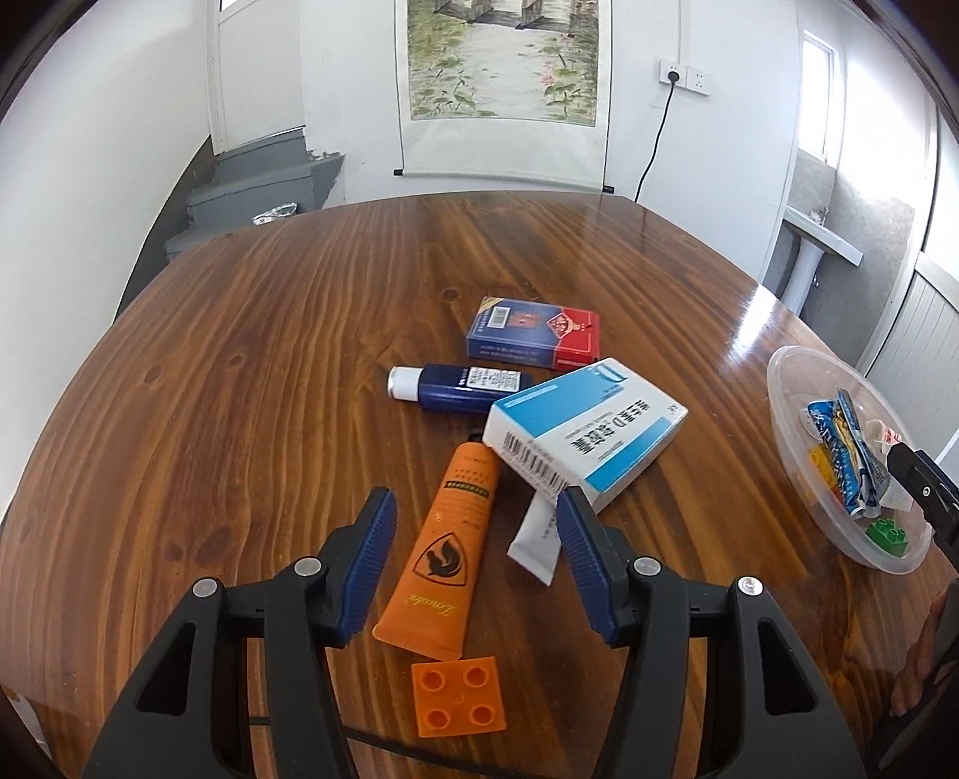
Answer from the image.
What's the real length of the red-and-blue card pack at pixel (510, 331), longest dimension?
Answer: 9.0 centimetres
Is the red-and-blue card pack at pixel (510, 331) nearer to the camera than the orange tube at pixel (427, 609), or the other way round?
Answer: The orange tube
